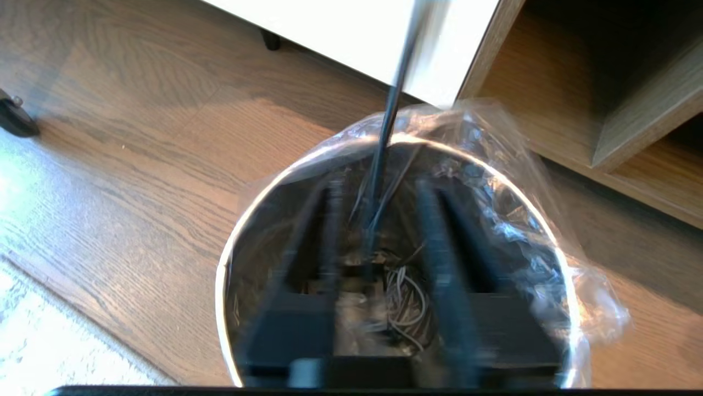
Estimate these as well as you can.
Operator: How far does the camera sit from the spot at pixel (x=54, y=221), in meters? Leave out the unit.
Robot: 0.513
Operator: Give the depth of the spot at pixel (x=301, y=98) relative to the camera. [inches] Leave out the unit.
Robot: 24.2
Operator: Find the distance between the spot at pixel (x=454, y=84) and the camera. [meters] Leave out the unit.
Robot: 0.418
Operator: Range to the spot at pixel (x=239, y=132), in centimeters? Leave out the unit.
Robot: 58.4
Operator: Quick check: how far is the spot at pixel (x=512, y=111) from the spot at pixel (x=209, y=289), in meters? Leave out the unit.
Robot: 0.460
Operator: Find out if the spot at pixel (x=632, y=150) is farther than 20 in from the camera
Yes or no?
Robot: no
